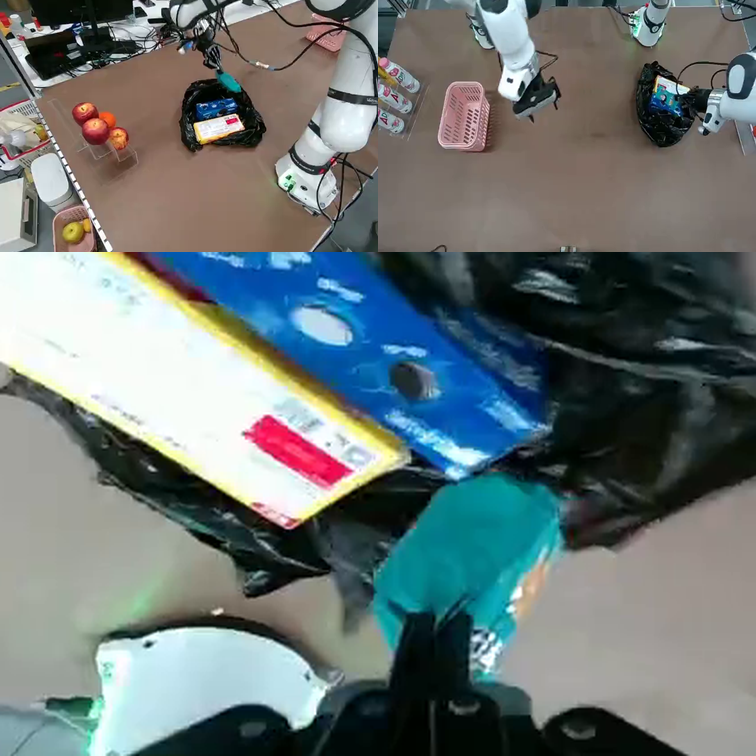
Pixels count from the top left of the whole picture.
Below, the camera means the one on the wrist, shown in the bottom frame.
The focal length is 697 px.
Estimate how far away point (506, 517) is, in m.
0.181
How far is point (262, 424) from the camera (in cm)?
32.9
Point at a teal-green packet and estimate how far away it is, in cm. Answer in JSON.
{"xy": [460, 554], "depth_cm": 16.9}
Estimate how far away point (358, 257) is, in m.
0.244
